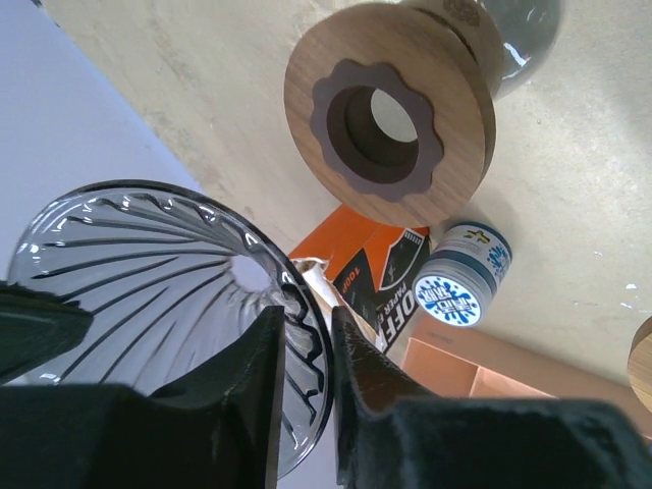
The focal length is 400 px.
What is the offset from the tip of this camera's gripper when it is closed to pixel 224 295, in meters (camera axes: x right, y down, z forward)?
(-0.036, -0.005, 0.015)

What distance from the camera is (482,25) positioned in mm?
171

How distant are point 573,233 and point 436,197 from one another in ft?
0.639

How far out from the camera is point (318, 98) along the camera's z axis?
0.579 feet

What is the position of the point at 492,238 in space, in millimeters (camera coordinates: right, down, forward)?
(139, -8, 341)

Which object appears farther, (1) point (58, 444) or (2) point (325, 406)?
(2) point (325, 406)

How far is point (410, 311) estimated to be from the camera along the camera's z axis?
1.342ft

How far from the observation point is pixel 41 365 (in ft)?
0.453

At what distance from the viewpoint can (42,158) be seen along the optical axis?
55.0cm

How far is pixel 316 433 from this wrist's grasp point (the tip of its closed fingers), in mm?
42

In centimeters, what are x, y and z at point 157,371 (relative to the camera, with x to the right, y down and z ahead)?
(-6.9, 4.9, 15.6)

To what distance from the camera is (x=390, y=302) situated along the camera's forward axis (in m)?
0.374

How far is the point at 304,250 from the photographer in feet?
1.064

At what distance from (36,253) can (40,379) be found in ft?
0.148

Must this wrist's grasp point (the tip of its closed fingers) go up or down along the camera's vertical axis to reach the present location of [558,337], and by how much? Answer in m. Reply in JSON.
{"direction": "down", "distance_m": 0.063}

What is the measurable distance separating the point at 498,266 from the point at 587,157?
10.8 centimetres

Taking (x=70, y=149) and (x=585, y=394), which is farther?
(x=70, y=149)

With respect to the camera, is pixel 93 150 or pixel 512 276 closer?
pixel 512 276

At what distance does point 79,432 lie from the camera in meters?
0.031

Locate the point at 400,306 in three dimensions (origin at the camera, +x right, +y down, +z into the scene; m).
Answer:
(0.069, 0.058, 0.393)

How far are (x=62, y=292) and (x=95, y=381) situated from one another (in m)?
0.037

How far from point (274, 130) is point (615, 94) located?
0.309 m

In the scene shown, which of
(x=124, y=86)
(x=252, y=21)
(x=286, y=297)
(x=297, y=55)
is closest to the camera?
(x=286, y=297)

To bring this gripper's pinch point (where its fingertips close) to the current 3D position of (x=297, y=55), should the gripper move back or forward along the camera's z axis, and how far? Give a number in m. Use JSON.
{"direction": "forward", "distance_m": 0.020}

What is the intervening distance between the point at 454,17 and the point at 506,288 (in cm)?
28.8

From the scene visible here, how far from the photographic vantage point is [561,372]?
1.301 ft

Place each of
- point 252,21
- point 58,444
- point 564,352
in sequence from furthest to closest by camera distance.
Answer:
point 564,352, point 252,21, point 58,444
